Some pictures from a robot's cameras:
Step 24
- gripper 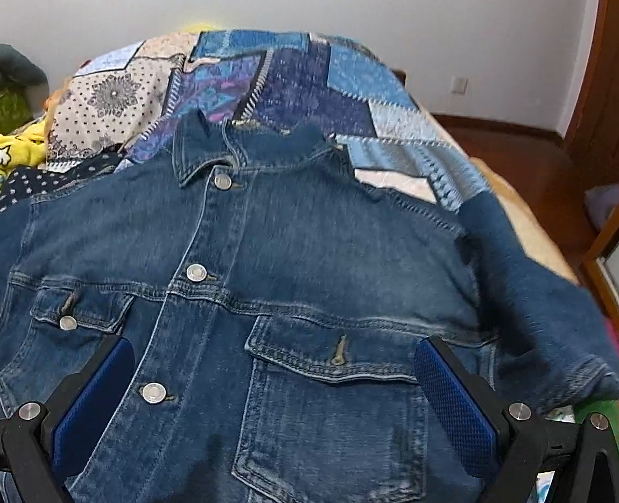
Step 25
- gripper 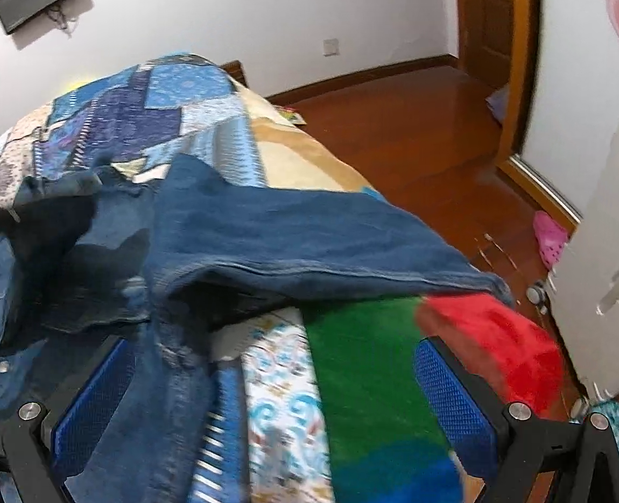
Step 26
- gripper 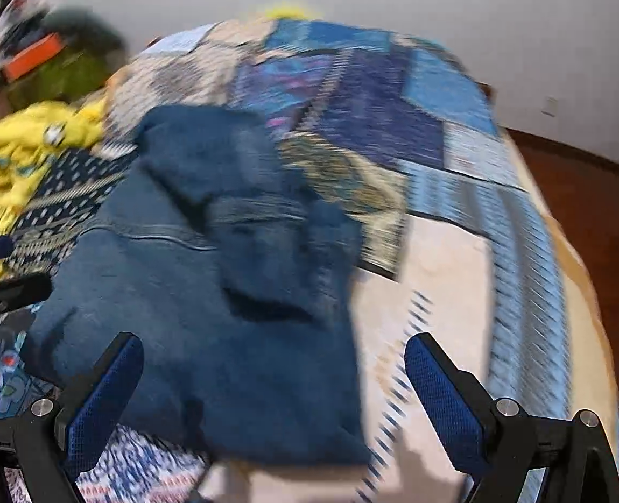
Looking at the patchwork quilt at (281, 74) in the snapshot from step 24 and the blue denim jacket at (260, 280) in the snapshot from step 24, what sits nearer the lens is the blue denim jacket.
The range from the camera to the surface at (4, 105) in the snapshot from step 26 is 99.9 centimeters.
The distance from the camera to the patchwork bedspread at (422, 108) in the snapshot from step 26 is 50.5 centimeters.
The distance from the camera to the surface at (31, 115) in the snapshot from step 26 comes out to 43.4 centimeters.
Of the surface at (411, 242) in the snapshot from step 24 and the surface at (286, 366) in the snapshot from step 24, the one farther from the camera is the surface at (411, 242) in the snapshot from step 24.
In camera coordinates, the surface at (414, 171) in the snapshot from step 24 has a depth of 39.3 centimeters.
